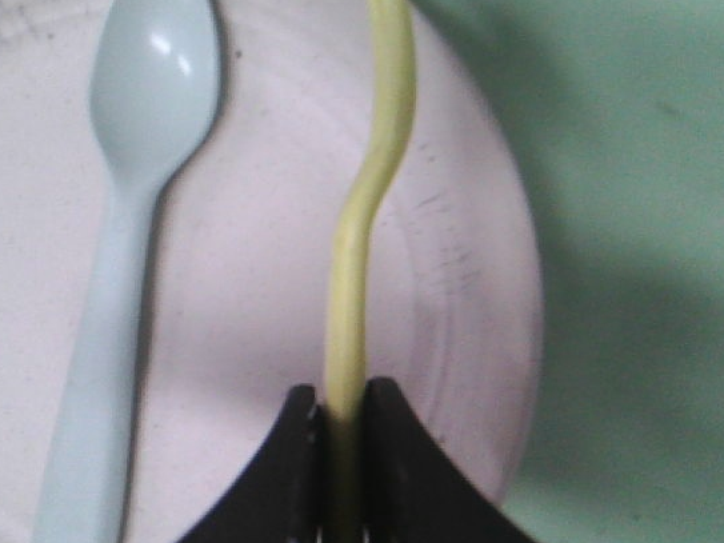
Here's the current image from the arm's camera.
Give me the depth of the spot at x=558, y=284.
I'd estimate 18.1 cm.
Find the depth of the spot at x=20, y=247.
17.0 cm.
Find out if the spot at x=200, y=443 is farther than 9 cm from the camera
yes
Could you tell me how far apart the spot at x=24, y=163 and the spot at x=352, y=19 really are?
Best guess: 9.3 cm.
Using depth, how far is the spot at x=558, y=284 from the spot at x=200, y=443?
It's about 10.5 cm.
Estimate the distance that separates the spot at x=20, y=247 and the spot at x=18, y=342.
Somewhere around 2.5 cm.
